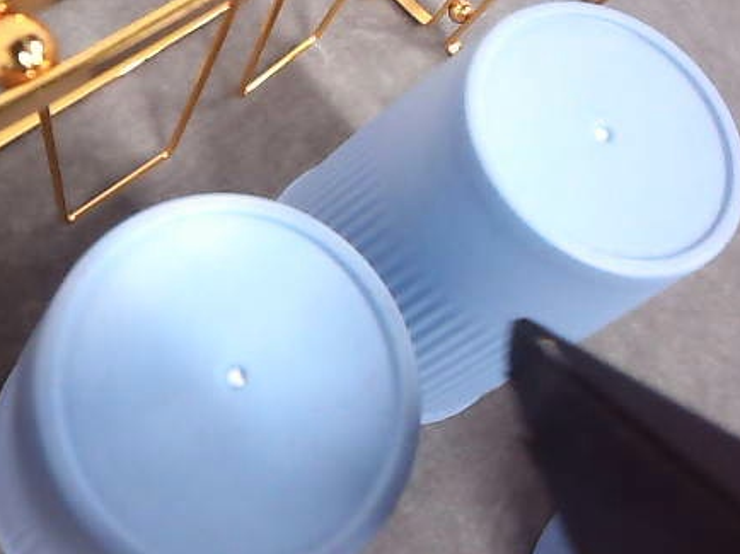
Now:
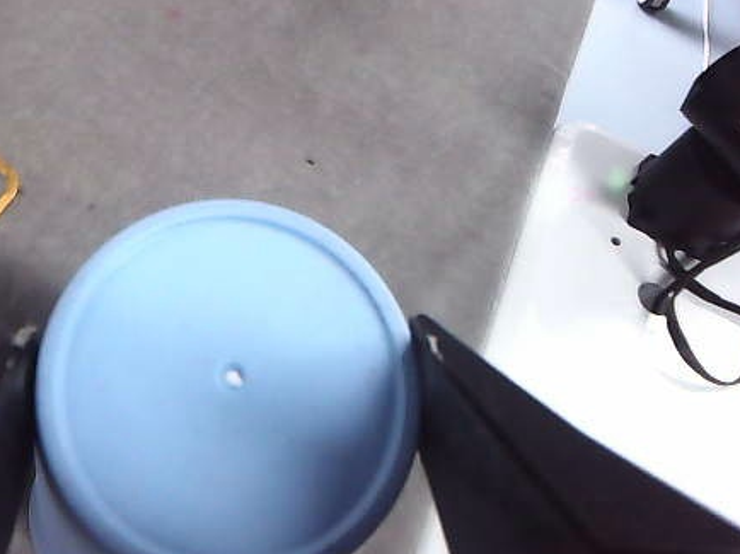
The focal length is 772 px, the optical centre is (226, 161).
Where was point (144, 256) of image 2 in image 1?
moved
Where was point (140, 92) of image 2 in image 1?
hidden
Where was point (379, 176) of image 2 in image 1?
out of view
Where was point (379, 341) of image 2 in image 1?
moved
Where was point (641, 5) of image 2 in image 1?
out of view
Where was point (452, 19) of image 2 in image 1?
out of view
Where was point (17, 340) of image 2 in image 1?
on the gripper
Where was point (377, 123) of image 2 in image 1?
out of view
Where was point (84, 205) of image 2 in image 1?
hidden
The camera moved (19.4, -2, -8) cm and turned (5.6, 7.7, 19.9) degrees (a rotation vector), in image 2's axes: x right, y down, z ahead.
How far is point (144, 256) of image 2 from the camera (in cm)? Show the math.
In image 1: it moved, so can't triangulate
Estimated depth ≈ 11.4 cm
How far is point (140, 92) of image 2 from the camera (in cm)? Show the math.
In image 1: hidden, so can't triangulate
Estimated depth ≈ 46.4 cm
